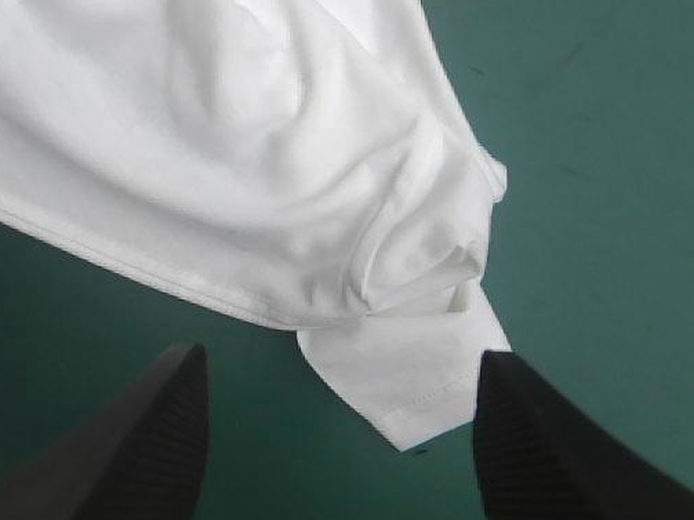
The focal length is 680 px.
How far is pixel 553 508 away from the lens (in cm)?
8.7

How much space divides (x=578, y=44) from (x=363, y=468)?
0.188m

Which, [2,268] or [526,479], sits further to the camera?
[2,268]

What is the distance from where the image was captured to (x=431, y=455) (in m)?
0.283

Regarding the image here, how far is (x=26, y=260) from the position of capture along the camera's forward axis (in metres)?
0.265

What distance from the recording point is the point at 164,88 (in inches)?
9.74

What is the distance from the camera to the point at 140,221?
0.255 meters

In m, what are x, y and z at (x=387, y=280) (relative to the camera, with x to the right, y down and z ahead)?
(0.015, 0.008, 0.264)

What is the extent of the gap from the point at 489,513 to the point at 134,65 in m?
0.199

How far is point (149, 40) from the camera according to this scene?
24.4cm

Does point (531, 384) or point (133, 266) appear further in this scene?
point (133, 266)

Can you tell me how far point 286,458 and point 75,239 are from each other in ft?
0.394

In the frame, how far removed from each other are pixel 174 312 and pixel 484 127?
0.465ft

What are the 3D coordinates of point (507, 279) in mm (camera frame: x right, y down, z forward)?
(64, 8, 273)

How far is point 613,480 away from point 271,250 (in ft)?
0.620

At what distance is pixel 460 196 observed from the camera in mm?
262

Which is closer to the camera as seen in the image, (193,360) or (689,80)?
(193,360)

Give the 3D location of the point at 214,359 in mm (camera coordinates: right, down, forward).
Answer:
(-53, 39, 274)

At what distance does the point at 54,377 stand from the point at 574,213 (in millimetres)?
215

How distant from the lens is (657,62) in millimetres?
263

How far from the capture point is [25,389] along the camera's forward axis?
273 mm
